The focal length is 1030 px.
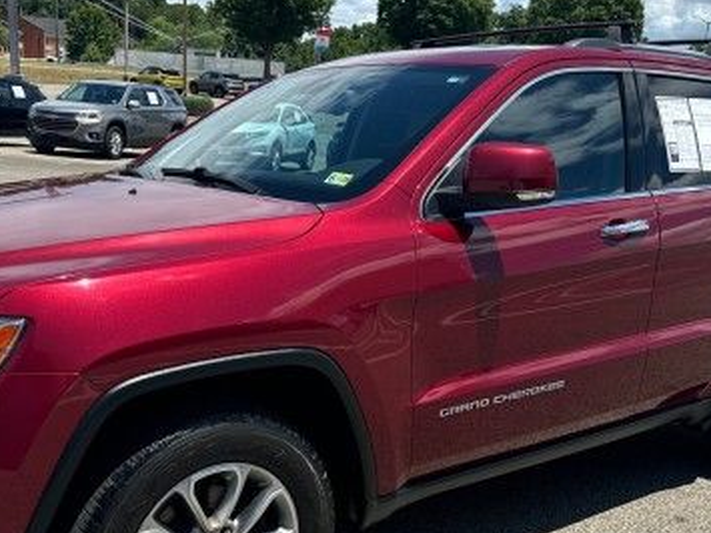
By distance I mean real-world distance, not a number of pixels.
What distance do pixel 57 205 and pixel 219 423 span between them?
3.00ft

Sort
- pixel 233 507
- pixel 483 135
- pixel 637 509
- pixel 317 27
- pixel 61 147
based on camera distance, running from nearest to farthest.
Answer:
pixel 233 507 < pixel 483 135 < pixel 637 509 < pixel 61 147 < pixel 317 27

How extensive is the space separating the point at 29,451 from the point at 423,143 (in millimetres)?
1560

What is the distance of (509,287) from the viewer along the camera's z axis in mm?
3312

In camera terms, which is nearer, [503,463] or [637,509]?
[503,463]

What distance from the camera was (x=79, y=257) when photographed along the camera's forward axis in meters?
2.53

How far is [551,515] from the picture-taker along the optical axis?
4.18m

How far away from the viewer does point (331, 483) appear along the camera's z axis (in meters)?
3.12

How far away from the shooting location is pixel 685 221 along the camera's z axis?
13.1ft

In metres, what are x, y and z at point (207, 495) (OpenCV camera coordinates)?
(-0.40, 0.62, 2.74)

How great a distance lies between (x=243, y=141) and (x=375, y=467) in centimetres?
139

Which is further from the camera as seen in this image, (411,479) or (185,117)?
(185,117)

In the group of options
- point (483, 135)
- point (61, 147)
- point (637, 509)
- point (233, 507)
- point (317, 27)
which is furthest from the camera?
point (317, 27)

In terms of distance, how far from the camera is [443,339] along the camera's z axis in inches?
124

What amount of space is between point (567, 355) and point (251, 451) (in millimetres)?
1339

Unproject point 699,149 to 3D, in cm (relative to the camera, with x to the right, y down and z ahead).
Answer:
(136, -46, 419)

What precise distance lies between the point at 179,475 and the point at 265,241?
66cm

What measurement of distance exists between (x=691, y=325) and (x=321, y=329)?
1.91 m

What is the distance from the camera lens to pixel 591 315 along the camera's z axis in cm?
362

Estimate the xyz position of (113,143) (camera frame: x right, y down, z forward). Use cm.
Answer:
(-504, -255, 2155)

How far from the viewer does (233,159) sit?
3.67 meters

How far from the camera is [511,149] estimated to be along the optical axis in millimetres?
3056

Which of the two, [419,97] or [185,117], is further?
[185,117]
